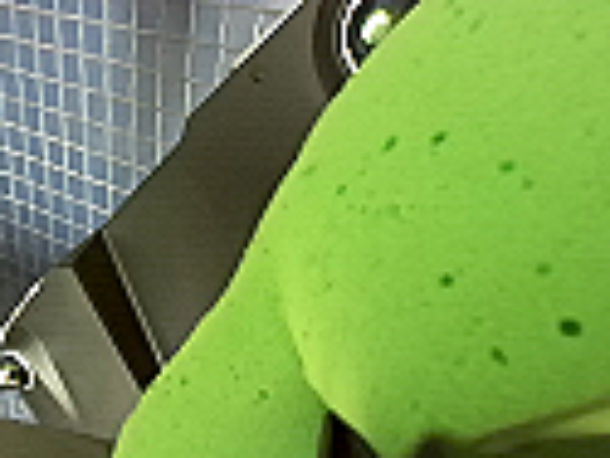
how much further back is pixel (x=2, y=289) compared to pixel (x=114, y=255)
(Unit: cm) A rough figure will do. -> ~55 cm.
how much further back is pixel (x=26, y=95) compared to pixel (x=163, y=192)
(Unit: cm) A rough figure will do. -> ~36 cm.
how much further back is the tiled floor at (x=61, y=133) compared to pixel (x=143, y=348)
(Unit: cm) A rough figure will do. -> ~32 cm.
